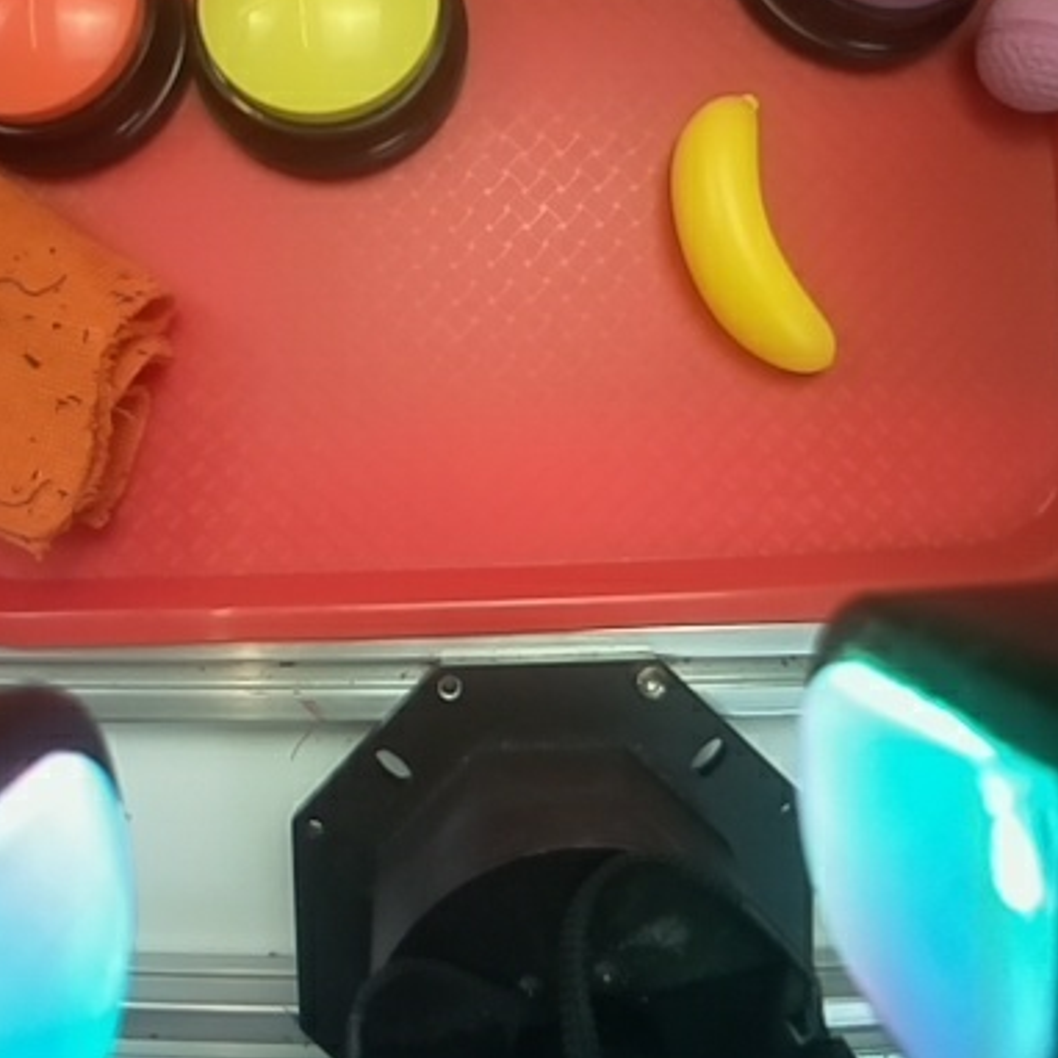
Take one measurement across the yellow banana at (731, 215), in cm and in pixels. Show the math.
True size ≈ 8.3 cm
Edge pixels: (697, 111), (782, 368)
Size in pixels = √((782 − 697)² + (368 − 111)²) = 271 px
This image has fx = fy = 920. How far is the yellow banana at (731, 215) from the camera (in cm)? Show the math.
Depth = focal length × true size / size in pixels = 920 × 8.3 / 271 = 28.2 cm
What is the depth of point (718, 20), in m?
0.296
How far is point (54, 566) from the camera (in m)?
0.289
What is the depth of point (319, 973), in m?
0.276
